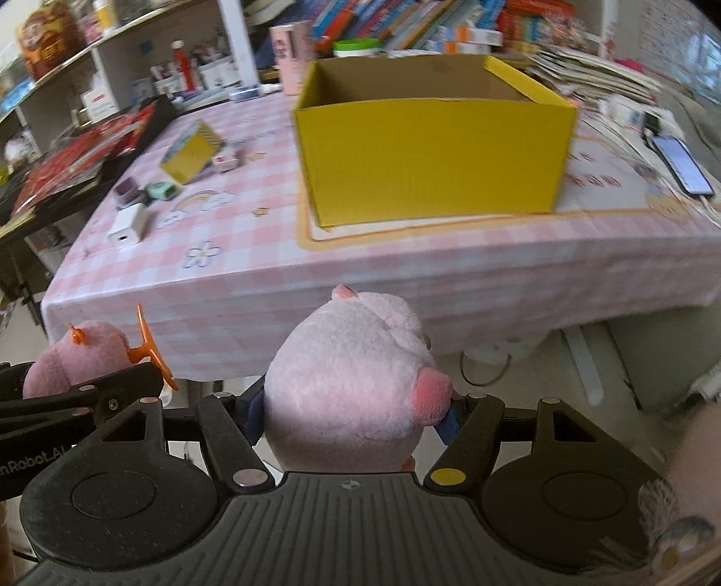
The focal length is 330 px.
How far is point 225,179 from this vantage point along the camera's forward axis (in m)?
0.42

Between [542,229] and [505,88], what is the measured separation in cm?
21.8

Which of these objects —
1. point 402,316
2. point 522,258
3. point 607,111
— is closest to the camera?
point 402,316

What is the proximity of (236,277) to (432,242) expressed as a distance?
18.4 centimetres

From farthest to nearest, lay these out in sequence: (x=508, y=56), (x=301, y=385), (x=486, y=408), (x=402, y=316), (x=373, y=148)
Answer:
(x=508, y=56)
(x=373, y=148)
(x=402, y=316)
(x=301, y=385)
(x=486, y=408)

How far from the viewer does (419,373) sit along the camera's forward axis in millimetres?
105

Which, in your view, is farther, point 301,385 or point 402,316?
point 402,316

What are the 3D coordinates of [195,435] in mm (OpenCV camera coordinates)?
(-43, 38, 83)

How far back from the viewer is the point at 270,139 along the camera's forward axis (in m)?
0.48

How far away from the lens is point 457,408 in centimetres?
9.8

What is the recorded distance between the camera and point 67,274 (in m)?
0.35

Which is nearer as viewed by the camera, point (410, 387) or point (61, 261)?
point (410, 387)

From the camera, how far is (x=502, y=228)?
297mm

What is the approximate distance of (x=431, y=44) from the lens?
2.126 feet

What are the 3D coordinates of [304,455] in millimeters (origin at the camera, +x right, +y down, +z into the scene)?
(-14, 52, 104)

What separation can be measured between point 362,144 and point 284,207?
132 mm

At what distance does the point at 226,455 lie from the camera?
0.208 ft

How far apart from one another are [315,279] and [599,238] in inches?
11.86

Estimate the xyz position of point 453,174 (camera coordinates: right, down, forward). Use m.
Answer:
(0.094, -0.111, 0.276)

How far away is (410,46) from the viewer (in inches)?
26.49

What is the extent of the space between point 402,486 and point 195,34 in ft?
3.92

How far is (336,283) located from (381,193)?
92 millimetres
